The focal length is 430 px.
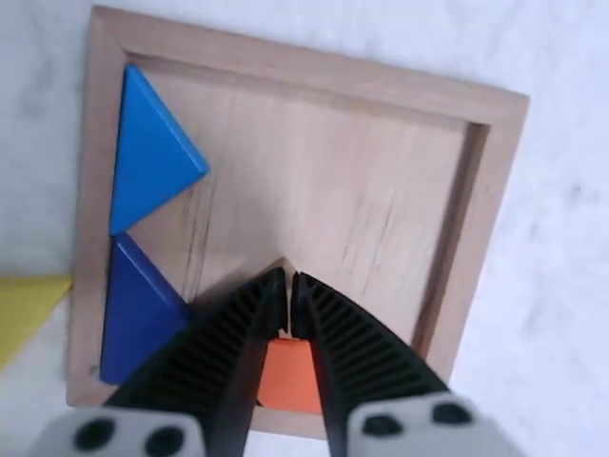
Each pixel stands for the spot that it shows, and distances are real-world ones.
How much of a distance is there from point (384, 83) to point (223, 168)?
0.054m

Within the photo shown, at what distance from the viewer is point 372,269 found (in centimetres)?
14.0

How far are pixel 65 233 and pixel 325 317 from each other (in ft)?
0.283

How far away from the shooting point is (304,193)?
13.3 cm

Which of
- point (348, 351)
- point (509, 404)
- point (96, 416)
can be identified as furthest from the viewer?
point (509, 404)

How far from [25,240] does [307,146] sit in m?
0.092

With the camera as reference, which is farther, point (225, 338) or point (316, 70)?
point (316, 70)

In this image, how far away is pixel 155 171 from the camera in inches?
4.79

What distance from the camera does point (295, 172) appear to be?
13.2cm

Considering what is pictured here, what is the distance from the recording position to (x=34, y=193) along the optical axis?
130mm

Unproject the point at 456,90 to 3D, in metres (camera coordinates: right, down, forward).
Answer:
(0.041, -0.040, 0.126)

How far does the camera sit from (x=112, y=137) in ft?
0.396

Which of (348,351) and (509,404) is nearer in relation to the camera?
(348,351)

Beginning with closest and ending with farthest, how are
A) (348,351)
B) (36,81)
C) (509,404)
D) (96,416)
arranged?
(96,416), (348,351), (36,81), (509,404)

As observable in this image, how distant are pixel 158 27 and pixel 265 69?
31 mm

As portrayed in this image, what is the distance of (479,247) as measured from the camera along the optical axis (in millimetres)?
137

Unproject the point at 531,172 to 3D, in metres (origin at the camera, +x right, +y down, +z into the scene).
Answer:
(0.068, -0.018, 0.137)

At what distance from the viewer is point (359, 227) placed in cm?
13.6

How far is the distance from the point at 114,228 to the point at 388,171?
0.083 m

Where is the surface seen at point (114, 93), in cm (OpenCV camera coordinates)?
(-5.5, -3.7, 11.9)

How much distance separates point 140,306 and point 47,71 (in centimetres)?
7.3

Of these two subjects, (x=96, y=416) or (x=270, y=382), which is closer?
(x=96, y=416)

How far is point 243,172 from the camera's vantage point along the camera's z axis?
131mm
